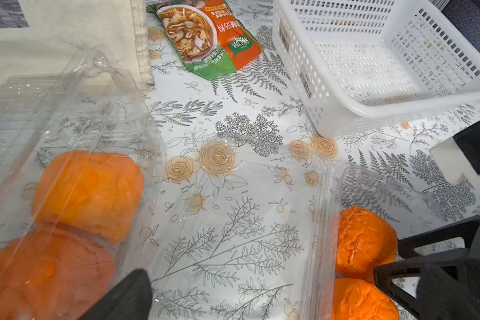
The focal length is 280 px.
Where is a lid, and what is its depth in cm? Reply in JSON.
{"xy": [232, 270], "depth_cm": 25.1}
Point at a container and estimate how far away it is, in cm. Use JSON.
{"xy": [357, 186], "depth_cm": 35.5}
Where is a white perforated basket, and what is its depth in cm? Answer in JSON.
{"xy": [379, 61], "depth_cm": 54.1}
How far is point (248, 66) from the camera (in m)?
0.41
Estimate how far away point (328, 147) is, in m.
0.38
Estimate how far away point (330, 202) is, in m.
0.33
